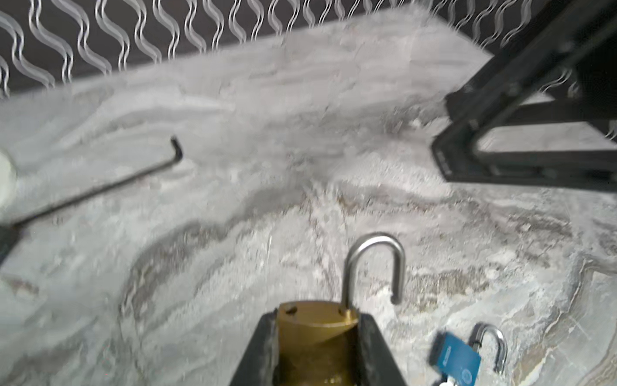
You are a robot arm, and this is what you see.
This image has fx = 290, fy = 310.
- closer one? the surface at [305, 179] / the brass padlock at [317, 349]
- The brass padlock at [317, 349] sits closer.
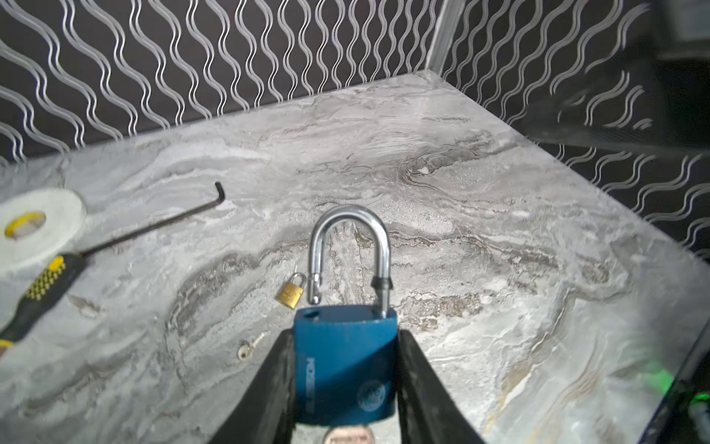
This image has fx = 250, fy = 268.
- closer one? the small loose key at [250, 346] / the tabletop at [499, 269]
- The small loose key sits closer.
